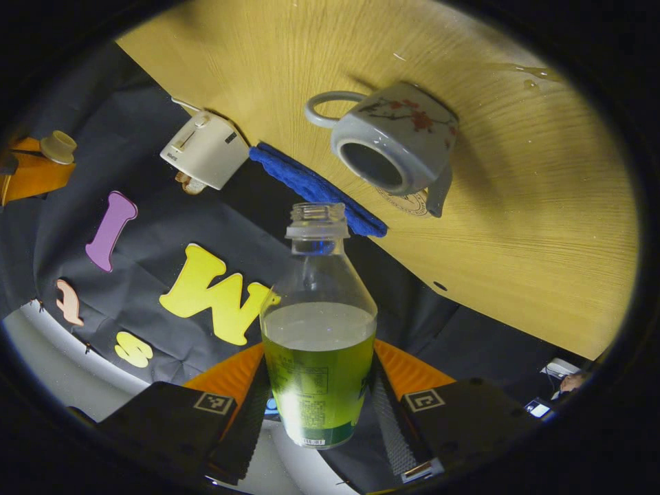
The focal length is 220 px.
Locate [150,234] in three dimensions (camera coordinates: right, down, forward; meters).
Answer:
(-0.537, -0.050, 0.501)

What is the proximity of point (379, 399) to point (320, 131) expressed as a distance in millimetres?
280

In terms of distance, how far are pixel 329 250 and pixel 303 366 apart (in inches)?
2.48

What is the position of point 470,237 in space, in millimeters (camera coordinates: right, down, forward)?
(171, -15, 228)

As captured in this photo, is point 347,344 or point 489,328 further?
point 489,328

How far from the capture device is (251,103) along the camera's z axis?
0.227m

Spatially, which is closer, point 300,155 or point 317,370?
point 317,370

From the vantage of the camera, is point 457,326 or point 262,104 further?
point 457,326

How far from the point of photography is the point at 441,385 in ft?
0.231

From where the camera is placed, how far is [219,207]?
547 millimetres

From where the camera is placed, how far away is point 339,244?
0.104 metres

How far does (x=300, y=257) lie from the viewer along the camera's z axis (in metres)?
0.102

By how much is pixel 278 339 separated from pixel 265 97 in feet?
0.912

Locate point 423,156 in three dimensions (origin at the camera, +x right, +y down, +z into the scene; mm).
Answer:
(48, -52, 95)

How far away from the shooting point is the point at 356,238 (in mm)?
634

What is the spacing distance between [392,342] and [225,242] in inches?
27.27

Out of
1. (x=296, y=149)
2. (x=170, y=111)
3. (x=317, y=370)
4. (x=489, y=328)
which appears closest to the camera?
(x=317, y=370)

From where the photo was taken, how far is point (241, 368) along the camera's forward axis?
0.297 ft

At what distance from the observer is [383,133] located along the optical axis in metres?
0.090

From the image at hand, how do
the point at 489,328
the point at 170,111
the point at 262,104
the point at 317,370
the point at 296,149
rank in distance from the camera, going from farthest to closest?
1. the point at 489,328
2. the point at 170,111
3. the point at 296,149
4. the point at 262,104
5. the point at 317,370

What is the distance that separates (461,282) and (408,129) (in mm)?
427

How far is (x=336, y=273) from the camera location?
0.101 m

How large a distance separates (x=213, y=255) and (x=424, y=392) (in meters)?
0.626
